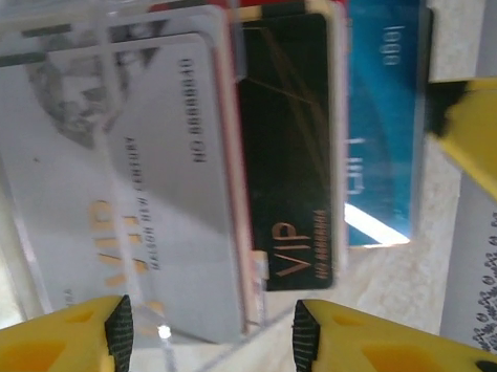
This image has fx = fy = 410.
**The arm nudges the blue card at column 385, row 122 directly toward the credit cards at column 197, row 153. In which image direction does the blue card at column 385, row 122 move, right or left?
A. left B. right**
A

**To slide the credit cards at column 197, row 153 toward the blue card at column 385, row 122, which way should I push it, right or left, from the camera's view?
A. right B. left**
A

